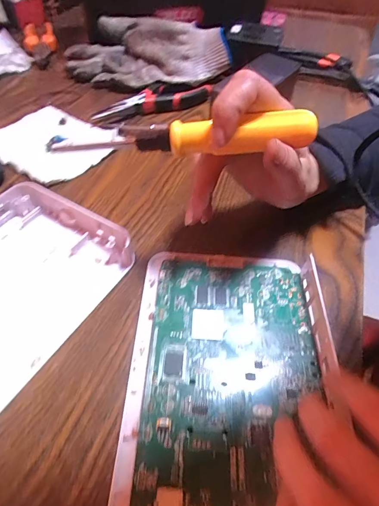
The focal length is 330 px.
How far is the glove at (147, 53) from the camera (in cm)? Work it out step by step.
Edge pixels: (63, 54), (229, 53)
True size ≈ 23.7 cm
Size in the image = √((229 − 63)² + (54 − 53)²) = 166 px
Distance = focal length × true size ÷ size in the image = 330 × 23.7 ÷ 166 = 47.1 cm
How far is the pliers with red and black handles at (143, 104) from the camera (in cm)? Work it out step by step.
Edge pixels: (92, 115), (211, 91)
True size ≈ 15.5 cm
Size in the image = √((211 − 92)² + (115 − 91)²) = 121 px
Distance = focal length × true size ÷ size in the image = 330 × 15.5 ÷ 121 = 42.3 cm
